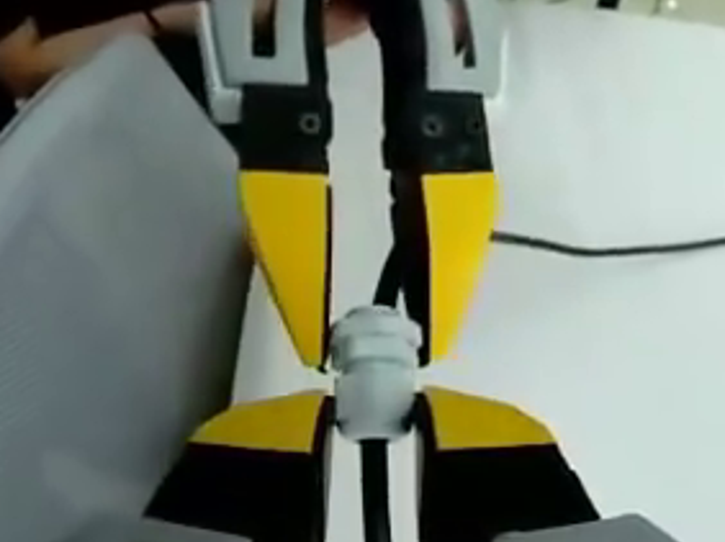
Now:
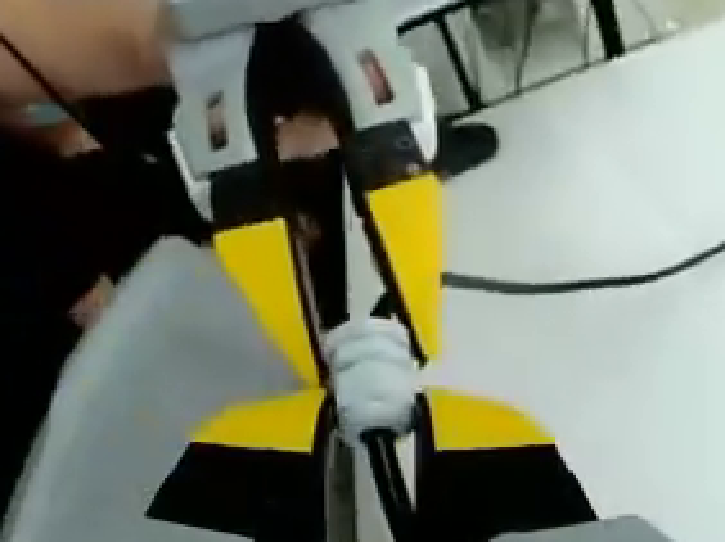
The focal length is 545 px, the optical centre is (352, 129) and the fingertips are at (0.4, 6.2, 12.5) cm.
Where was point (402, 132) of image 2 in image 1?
[475, 109]
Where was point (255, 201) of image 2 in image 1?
[292, 135]
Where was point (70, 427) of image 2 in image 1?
out of view
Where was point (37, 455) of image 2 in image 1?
out of view
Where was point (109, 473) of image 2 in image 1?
[17, 276]
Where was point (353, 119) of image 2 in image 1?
[427, 72]
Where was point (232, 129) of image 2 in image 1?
[284, 35]
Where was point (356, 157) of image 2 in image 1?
[417, 119]
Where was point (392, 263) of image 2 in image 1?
[430, 259]
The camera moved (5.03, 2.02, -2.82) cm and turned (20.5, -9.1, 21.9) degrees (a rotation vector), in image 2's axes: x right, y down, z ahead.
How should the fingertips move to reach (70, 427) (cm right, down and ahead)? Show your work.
Same point in image 1: out of view, so can't triangulate
Estimated depth ≈ 23.3 cm
Right of the camera ≈ -15.2 cm
Down from the camera ≈ 16.1 cm
Offset = (right, down, depth) − fingertips = (-15.2, 16.1, 23.3) − (0.4, 6.2, 12.5) = (-15.6, 9.9, 10.8) cm
Would the fingertips close on that exact spot? no
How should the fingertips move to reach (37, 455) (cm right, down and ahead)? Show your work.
Same point in image 1: out of view, so can't triangulate
Estimated depth ≈ 20.9 cm
Right of the camera ≈ -16.3 cm
Down from the camera ≈ 16.9 cm
Offset = (right, down, depth) − fingertips = (-16.3, 16.9, 20.9) − (0.4, 6.2, 12.5) = (-16.7, 10.7, 8.4) cm
Would the fingertips close on that exact spot? no
